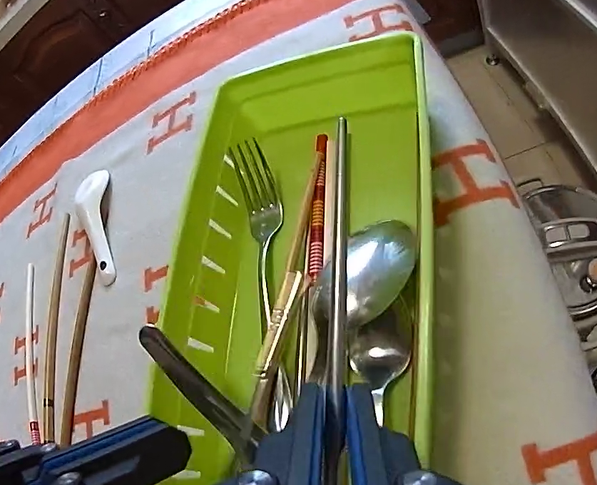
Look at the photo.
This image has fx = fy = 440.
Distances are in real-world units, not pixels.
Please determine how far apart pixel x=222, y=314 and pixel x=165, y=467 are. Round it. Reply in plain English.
About 9 centimeters apart.
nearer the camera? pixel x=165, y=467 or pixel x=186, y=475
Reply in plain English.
Should be pixel x=165, y=467.
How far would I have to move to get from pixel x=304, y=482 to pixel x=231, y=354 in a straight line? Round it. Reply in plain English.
About 14 centimeters.
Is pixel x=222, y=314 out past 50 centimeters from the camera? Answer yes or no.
no
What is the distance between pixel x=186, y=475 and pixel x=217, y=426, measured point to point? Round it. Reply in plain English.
Best guess: 4 centimeters.
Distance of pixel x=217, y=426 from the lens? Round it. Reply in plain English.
Roughly 16 centimeters.
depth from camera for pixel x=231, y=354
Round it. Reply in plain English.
I'd say 21 centimeters.
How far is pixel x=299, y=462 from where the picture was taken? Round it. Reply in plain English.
8 centimeters, roughly.
